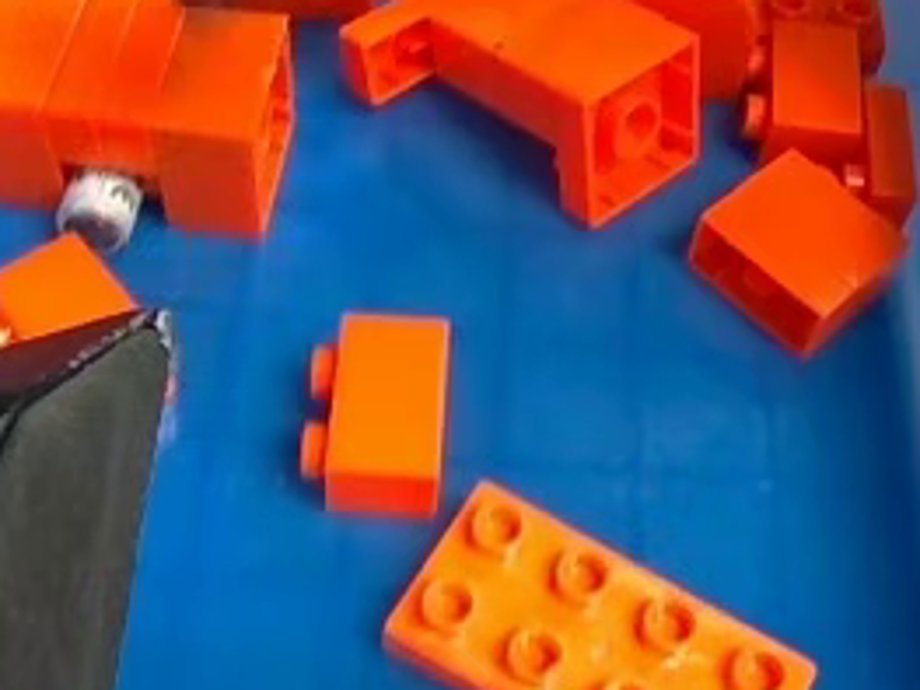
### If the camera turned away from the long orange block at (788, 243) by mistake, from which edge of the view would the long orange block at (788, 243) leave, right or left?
right

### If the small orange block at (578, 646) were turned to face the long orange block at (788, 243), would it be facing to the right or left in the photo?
right

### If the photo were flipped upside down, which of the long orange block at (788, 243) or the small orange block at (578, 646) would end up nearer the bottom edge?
the long orange block

